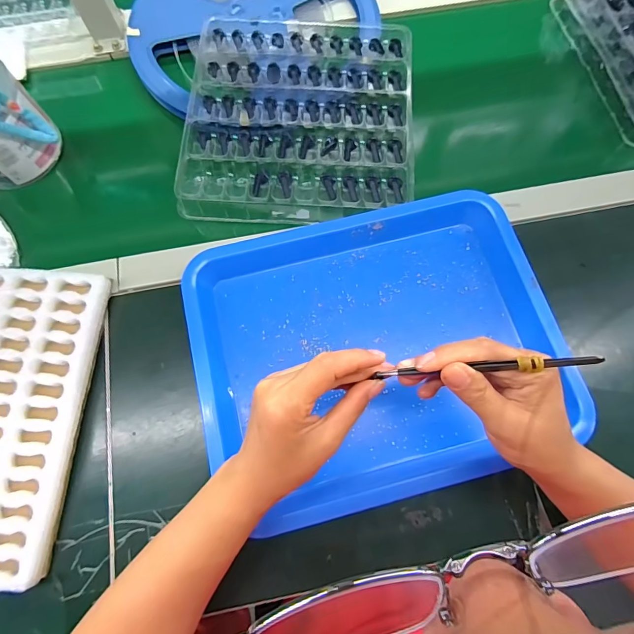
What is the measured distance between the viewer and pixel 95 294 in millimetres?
378

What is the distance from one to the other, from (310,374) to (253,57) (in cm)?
41.7

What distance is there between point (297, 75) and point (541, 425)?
0.44 metres

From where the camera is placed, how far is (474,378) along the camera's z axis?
0.783 feet

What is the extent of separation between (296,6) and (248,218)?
0.32 m

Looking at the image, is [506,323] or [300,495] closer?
[300,495]

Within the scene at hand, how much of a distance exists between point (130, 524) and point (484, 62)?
3.295 feet

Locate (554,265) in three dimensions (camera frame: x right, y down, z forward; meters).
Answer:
(0.256, -0.056, 0.410)

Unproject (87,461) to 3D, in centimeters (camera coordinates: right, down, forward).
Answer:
(-21.1, 13.4, 35.0)

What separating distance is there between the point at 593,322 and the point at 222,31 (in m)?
0.54

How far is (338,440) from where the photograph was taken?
26.1 cm

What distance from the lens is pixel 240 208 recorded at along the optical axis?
0.41 metres

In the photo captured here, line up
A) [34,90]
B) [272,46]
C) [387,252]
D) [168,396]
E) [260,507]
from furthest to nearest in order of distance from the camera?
[34,90]
[272,46]
[387,252]
[168,396]
[260,507]

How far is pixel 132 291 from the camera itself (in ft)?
1.33

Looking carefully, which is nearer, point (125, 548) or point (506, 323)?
point (125, 548)

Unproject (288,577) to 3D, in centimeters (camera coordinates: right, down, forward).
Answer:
(-2.4, 22.0, 32.2)

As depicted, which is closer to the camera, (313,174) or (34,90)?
(313,174)

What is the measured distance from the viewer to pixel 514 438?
0.24 meters

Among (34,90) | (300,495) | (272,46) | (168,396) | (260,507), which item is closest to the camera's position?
(260,507)

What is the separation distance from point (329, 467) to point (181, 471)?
0.14 meters

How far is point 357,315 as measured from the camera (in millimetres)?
384

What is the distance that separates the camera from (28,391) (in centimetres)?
35.1

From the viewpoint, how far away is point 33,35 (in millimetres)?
485
